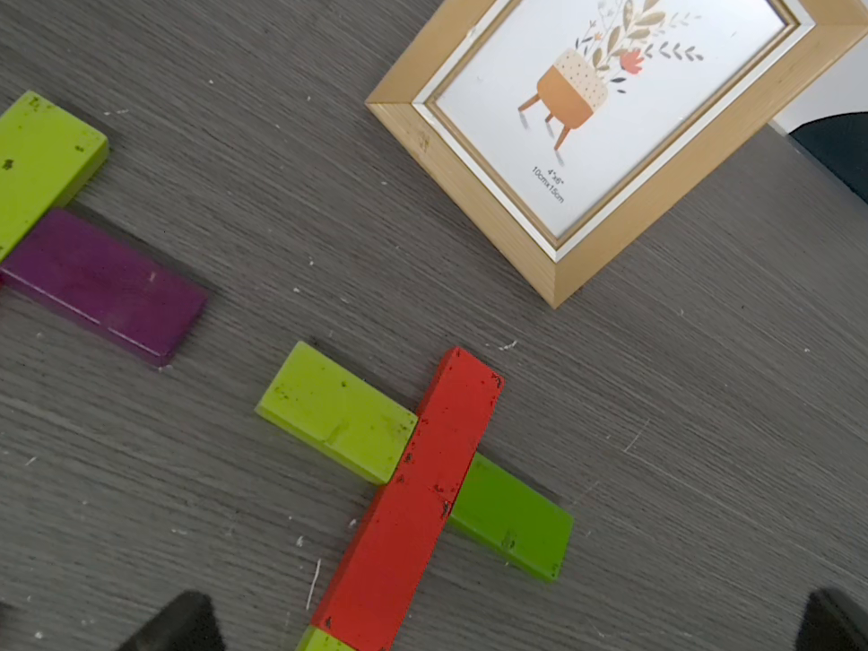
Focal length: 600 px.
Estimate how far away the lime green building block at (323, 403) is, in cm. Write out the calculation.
True span ≈ 5.8 cm
Opposite edges: (276, 375), (402, 451)
Span in pixels = √((402 - 276)² + (451 - 375)²) = 147 px
Distance from the camera = focal length · true span / span in pixels = 600 · 5.8 / 147 = 23.7 cm
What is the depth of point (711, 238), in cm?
43.8
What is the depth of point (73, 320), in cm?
21.7
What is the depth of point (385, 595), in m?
0.231
